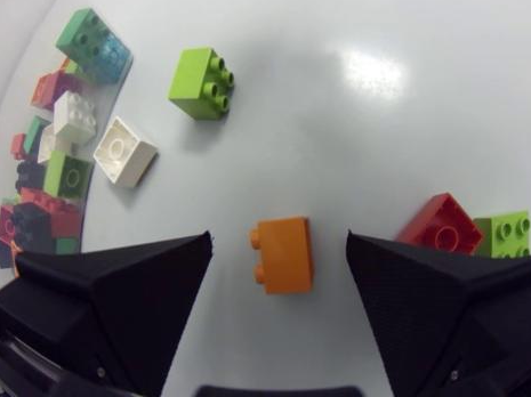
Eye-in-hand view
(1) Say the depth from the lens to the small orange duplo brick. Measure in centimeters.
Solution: 9.9
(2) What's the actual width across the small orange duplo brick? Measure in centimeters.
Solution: 2.0
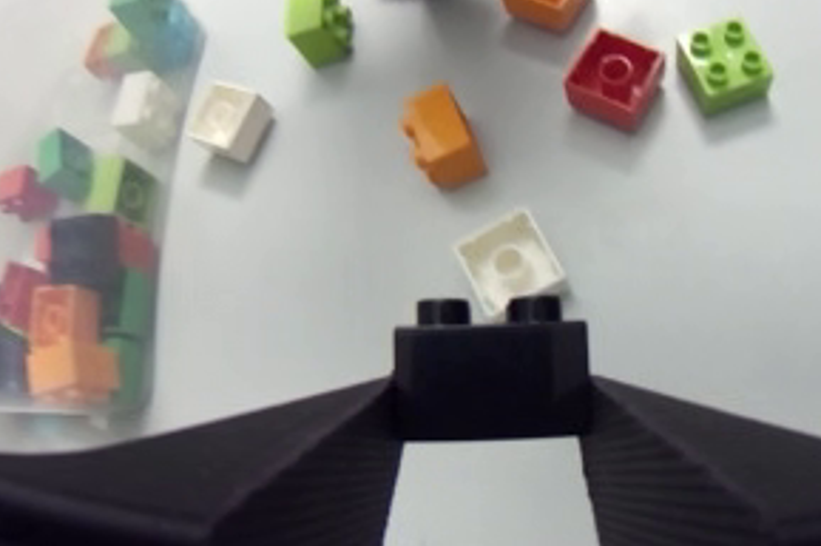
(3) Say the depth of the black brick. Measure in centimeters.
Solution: 10.3
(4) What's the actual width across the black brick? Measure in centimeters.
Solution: 1.9
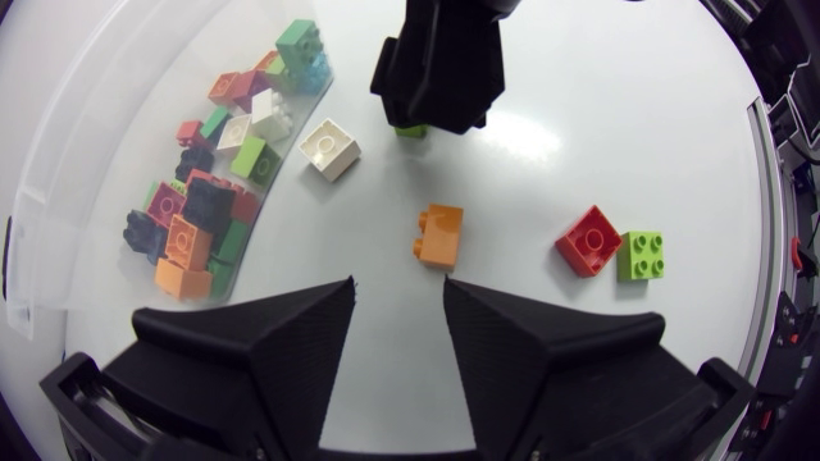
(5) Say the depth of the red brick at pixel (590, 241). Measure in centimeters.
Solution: 15.1
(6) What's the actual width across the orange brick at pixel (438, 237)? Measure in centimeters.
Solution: 2.1
